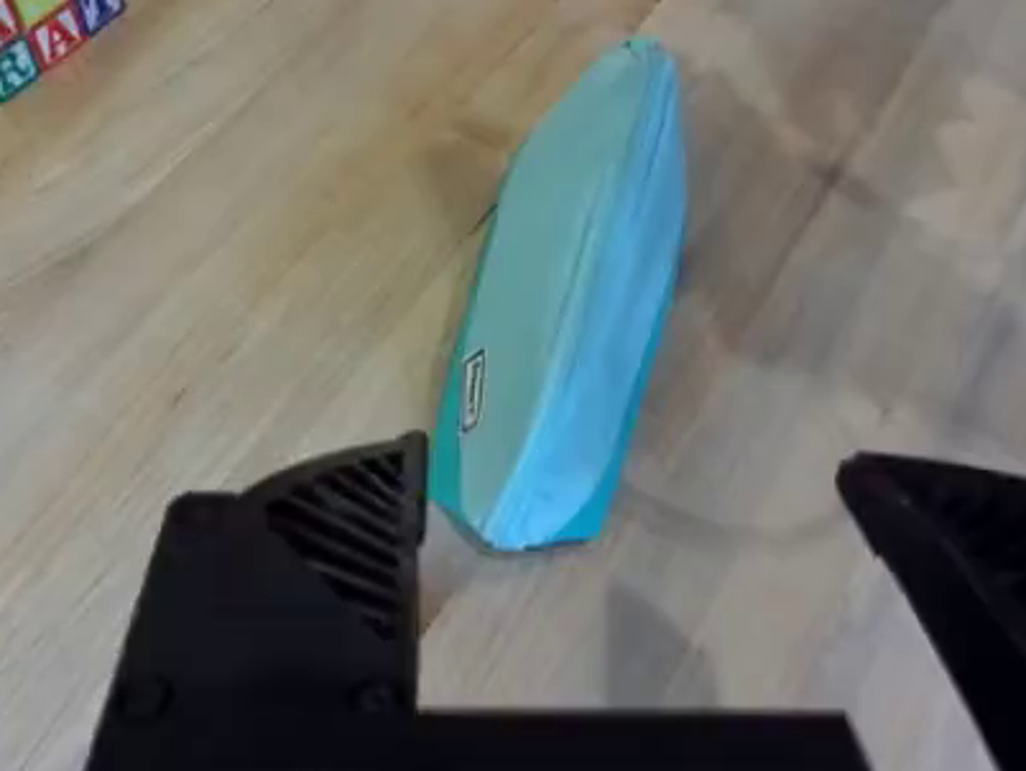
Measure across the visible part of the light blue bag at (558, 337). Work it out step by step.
Real size ≈ 23.1 cm
Endpoints: (497, 548), (647, 38)
Apparent size = √((647 - 497)² + (548 - 38)²) = 532 px
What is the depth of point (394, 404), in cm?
41.5
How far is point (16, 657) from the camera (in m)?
0.357
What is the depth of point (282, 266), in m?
0.439
